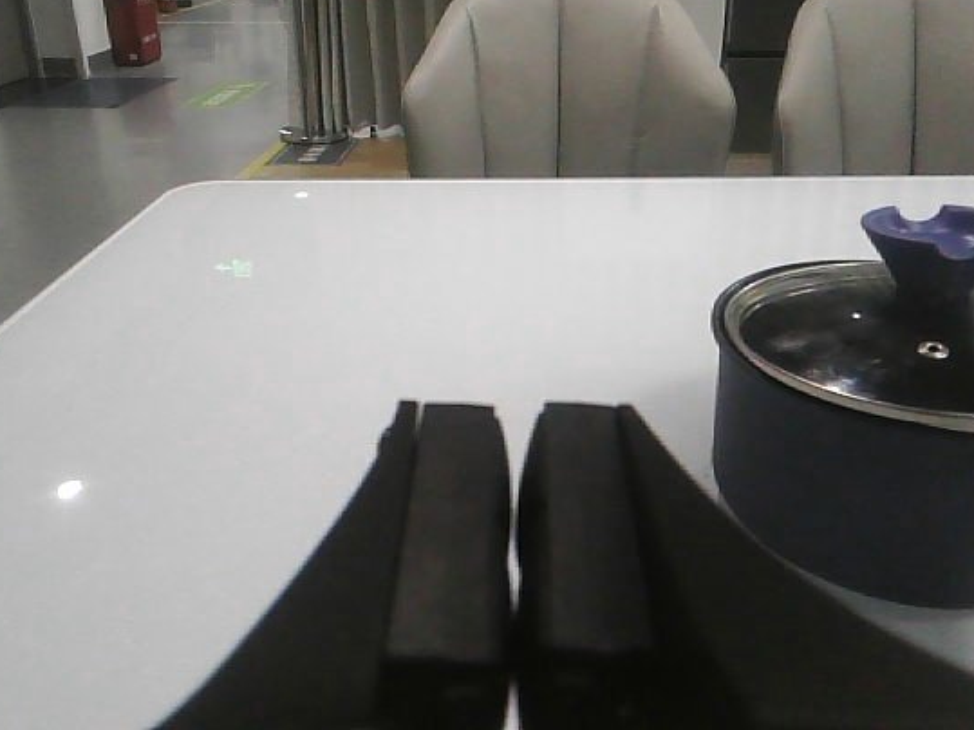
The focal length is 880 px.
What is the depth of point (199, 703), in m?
0.06
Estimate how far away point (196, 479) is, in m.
0.44
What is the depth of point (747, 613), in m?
0.07
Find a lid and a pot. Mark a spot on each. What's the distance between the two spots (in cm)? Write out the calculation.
Lid: pixel (944, 355), depth ~ 34.5 cm
Pot: pixel (908, 432), depth ~ 32.2 cm
Gap across the image ~ 3.5 cm
Depth gap = 34.5 - 32.2 = 2.3 cm
Distance = sqrt(gap across the image**2 + depth gap**2) = sqrt(3.5**2 + 2.3**2) = 4.2 cm
